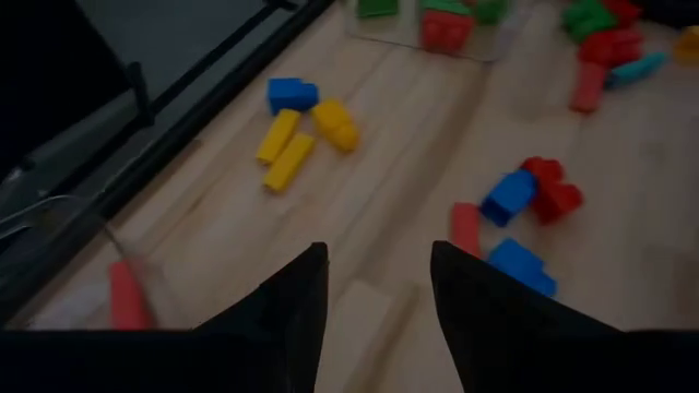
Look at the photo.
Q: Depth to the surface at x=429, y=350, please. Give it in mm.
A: 303 millimetres.
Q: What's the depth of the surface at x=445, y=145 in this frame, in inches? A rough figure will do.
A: 16 inches.
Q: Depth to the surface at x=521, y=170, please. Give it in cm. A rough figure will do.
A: 36 centimetres.
